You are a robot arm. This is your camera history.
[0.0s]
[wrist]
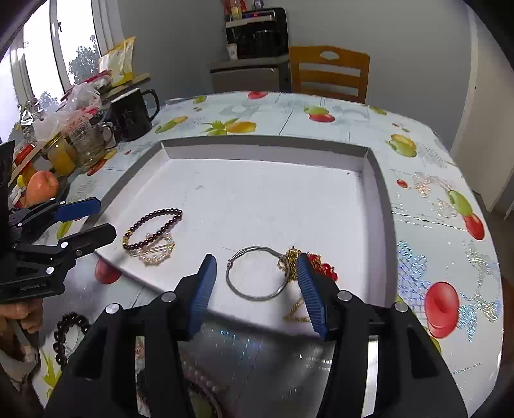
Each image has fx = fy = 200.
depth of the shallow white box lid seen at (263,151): 23.7 cm
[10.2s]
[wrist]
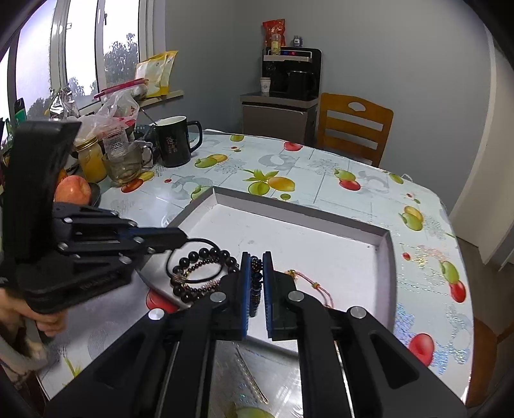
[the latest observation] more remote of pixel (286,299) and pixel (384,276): pixel (384,276)
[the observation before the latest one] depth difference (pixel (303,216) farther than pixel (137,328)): 12.0 cm
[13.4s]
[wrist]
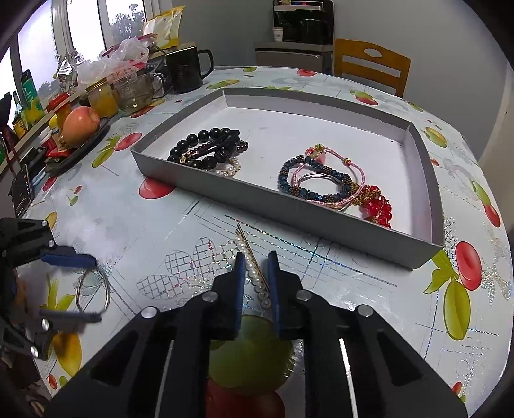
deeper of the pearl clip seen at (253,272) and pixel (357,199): pixel (357,199)
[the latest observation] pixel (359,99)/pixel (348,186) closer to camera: pixel (348,186)
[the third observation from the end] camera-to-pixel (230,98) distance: 47.7 cm
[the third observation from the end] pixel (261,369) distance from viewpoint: 10.3 cm
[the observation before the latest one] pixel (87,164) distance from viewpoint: 38.3 cm
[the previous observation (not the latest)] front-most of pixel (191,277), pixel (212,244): pixel (191,277)
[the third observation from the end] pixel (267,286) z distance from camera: 14.4 cm
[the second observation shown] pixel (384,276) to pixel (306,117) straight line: 95.5 cm
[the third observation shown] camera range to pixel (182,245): 14.4 cm
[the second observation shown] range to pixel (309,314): 6.8 cm
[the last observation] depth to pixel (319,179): 17.4 cm
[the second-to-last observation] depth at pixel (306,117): 95.4 cm
